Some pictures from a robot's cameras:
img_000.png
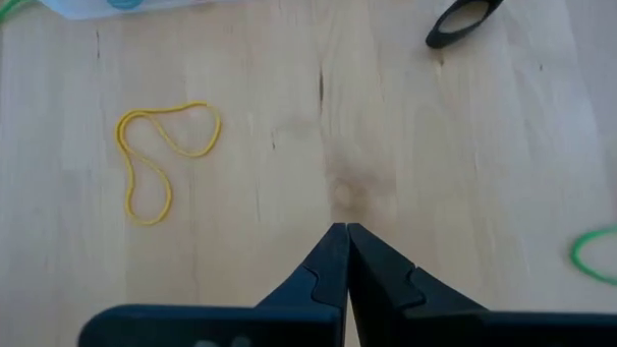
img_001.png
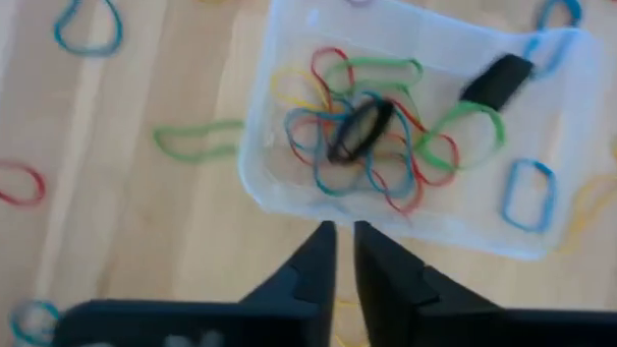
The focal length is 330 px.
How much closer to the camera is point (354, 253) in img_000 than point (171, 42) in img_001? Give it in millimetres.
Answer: 153 millimeters
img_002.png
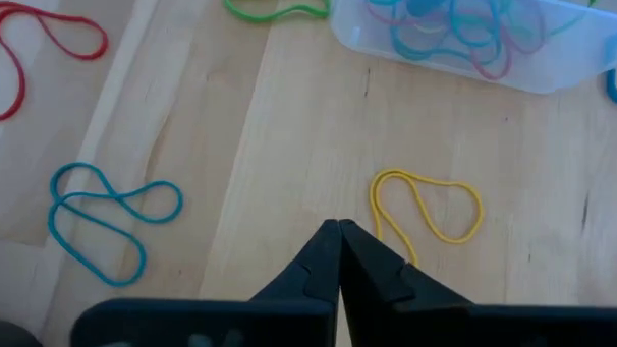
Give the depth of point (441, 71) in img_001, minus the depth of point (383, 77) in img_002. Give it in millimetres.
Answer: 39 millimeters
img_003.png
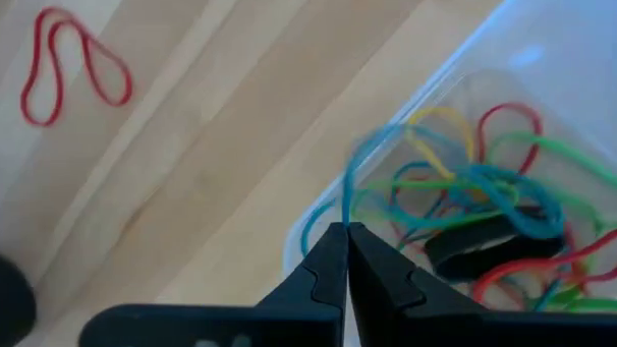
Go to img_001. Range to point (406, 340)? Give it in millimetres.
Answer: ~62 millimeters
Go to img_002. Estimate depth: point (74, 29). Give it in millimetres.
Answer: ~218 millimeters
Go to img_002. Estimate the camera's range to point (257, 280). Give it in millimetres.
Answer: ~192 millimeters
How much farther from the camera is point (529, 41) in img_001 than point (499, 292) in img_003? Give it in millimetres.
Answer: 101 millimeters
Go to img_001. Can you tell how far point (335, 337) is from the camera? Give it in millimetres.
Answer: ~261 millimeters
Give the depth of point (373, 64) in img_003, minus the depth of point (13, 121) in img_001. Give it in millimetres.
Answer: -45 millimeters
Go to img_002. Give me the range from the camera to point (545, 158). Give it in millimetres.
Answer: ~227 millimeters
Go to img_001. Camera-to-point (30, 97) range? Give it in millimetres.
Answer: ~225 millimeters
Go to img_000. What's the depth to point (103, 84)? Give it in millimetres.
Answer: ~241 millimeters
